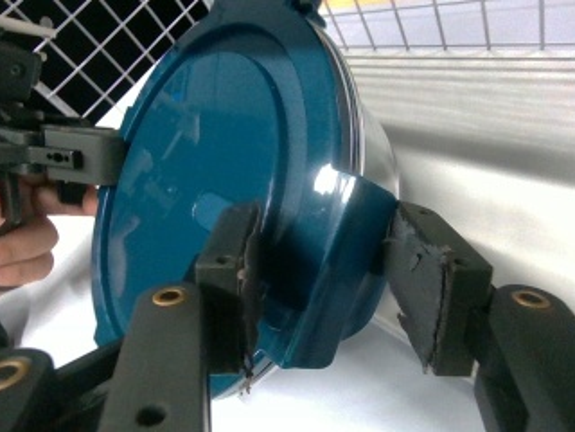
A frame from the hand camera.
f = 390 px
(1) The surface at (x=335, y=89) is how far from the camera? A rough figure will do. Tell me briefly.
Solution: Approximately 4 in.
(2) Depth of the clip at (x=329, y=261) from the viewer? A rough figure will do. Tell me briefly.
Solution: 3 in, roughly.
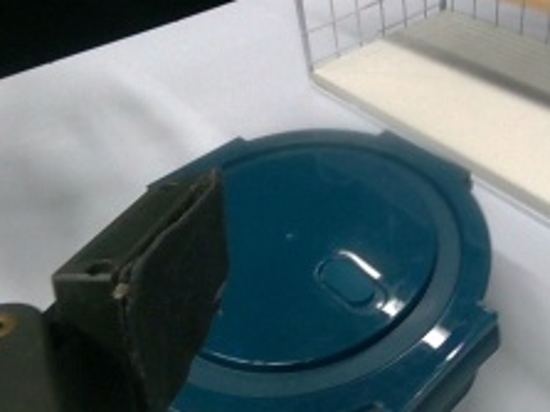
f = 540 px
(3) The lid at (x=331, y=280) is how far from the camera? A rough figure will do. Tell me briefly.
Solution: Approximately 7 in.
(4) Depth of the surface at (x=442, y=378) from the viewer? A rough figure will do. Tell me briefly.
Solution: 6 in, roughly.
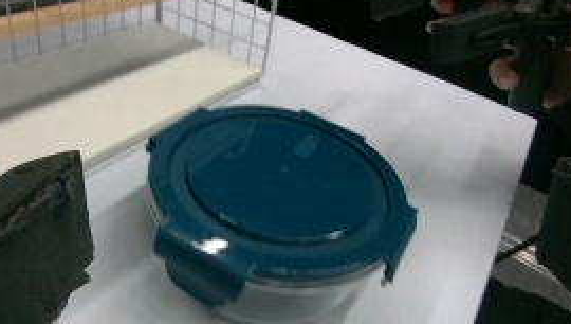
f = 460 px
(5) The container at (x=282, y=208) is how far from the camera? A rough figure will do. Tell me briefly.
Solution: Approximately 9 in.
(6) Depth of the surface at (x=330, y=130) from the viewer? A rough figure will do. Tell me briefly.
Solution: 12 in, roughly.
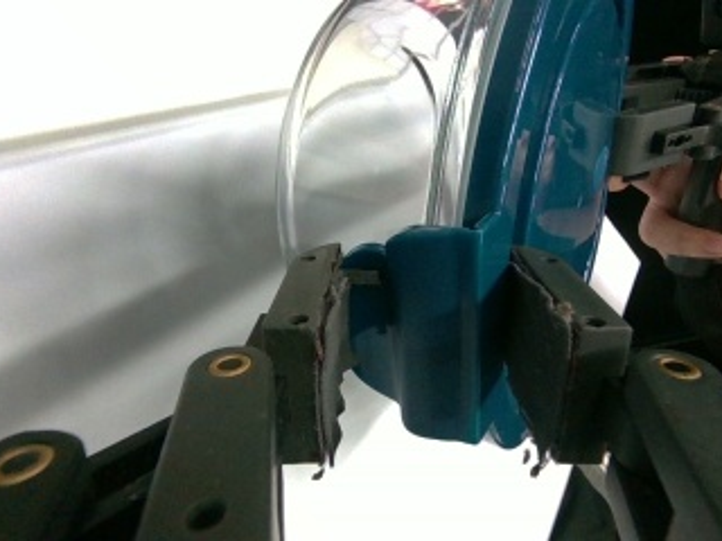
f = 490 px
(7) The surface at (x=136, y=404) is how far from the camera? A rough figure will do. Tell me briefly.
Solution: Approximately 7 in.
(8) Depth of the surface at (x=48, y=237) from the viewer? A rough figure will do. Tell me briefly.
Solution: 7 in, roughly.
